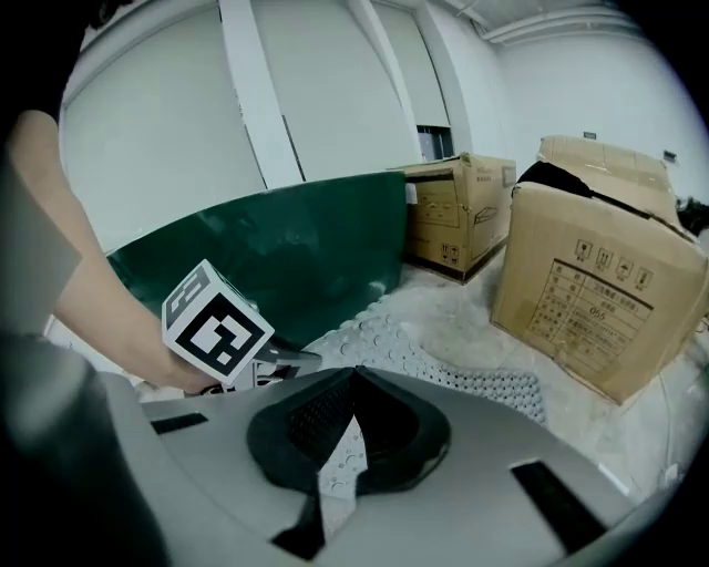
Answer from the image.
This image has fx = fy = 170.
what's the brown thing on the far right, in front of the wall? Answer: It's a cardboard box with printing on its side.
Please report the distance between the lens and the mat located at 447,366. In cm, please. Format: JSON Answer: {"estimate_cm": 43.0}
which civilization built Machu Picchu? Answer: The Inca built Machu Picchu.
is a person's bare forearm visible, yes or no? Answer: Yes, it is
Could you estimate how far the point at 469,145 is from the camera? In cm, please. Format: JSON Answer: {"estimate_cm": 114.7}
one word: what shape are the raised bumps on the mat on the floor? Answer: Round
